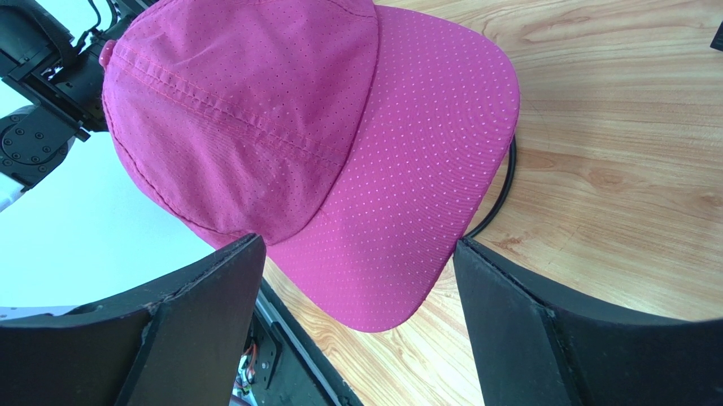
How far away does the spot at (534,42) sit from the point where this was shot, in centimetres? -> ~27.2 cm.
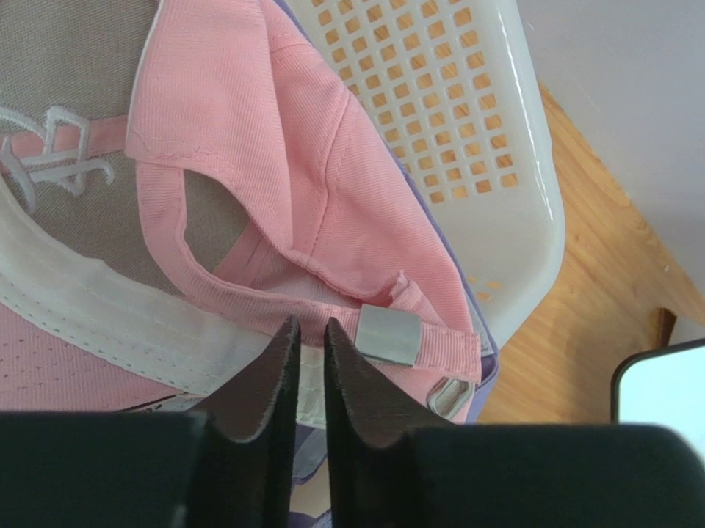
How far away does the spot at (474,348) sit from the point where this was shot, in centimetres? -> ~15.0 cm.
